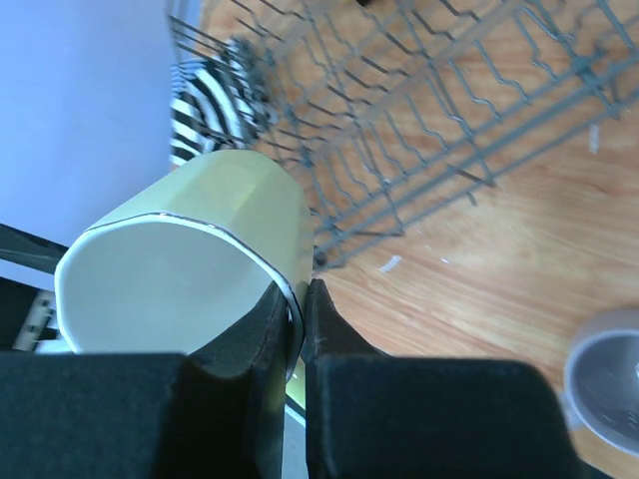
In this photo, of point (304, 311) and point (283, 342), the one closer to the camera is point (283, 342).
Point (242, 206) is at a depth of 129 mm.
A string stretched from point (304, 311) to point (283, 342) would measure 25 mm.
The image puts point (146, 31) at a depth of 763 mm.
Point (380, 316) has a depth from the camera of 504 mm.
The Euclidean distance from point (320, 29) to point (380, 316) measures 425 mm.
